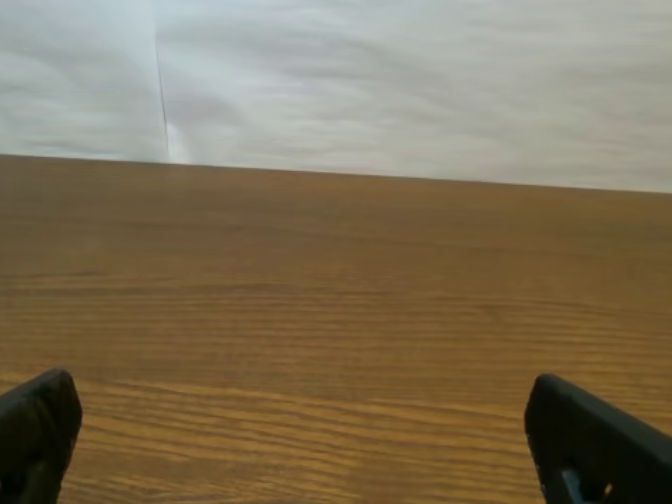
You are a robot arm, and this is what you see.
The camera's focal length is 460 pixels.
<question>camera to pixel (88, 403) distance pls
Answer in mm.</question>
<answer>Pixel (88, 403) appears at a camera distance of 288 mm.</answer>
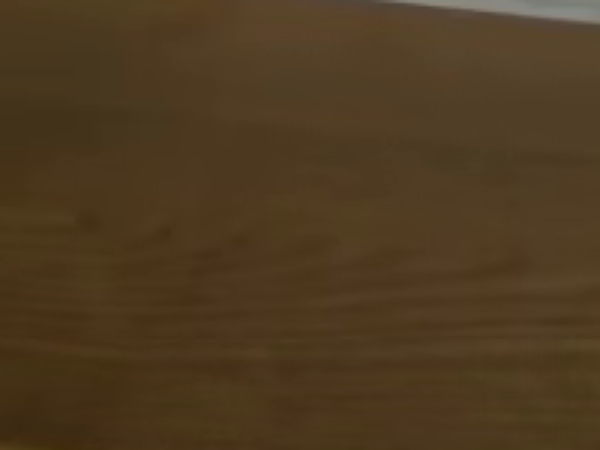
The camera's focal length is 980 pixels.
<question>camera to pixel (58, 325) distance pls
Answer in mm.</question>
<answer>Pixel (58, 325) appears at a camera distance of 356 mm.</answer>
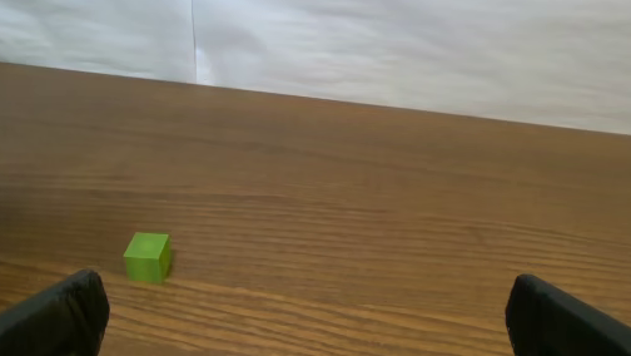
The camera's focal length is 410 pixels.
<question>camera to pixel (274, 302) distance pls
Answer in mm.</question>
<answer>Pixel (274, 302) appears at a camera distance of 310 mm.</answer>
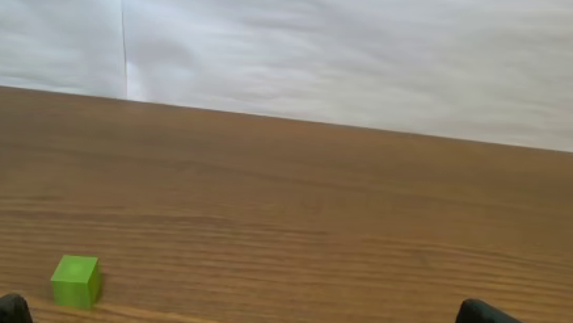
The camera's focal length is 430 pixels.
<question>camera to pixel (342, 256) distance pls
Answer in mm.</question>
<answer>Pixel (342, 256) appears at a camera distance of 388 mm.</answer>
